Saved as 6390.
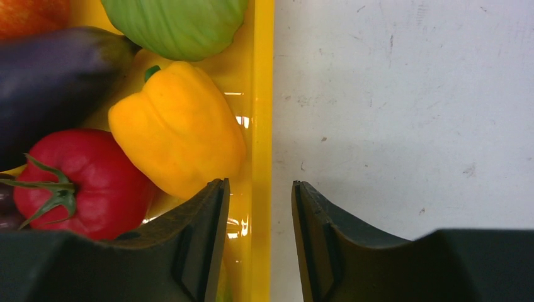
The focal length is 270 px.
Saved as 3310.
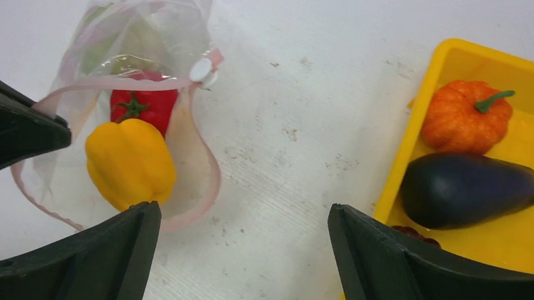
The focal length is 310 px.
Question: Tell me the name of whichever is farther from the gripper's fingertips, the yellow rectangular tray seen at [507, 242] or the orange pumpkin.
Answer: the yellow rectangular tray

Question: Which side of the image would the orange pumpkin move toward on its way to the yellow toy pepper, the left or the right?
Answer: left

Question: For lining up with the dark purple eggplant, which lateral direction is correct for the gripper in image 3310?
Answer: right

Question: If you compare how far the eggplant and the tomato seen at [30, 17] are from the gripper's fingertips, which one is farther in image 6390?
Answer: the tomato

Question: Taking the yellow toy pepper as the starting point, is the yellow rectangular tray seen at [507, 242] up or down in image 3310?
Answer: down

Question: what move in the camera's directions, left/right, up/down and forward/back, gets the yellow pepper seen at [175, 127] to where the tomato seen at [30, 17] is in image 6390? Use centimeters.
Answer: left: 10.4 centimeters; up: 7.5 centimeters; forward: 2.1 centimeters

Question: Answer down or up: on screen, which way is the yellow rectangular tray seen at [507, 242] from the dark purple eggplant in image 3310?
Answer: down

